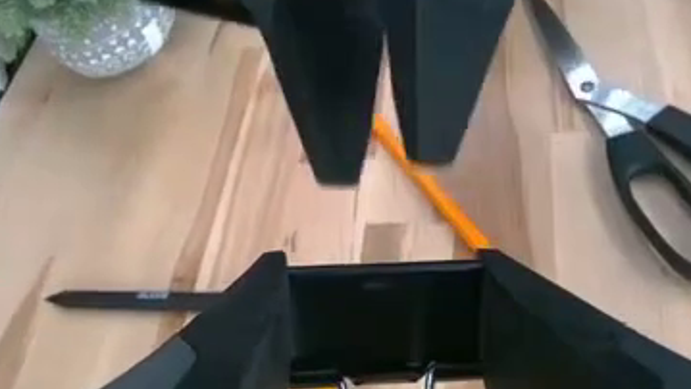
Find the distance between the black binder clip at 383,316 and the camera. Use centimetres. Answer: ~10.4 cm
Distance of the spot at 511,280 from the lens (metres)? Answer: ~0.092 m
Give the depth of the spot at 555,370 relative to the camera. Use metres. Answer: ~0.073 m
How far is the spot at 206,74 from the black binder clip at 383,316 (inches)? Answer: ~13.2 in
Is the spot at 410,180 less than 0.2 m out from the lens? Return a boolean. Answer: False
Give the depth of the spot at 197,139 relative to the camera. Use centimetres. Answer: ~37.7 cm
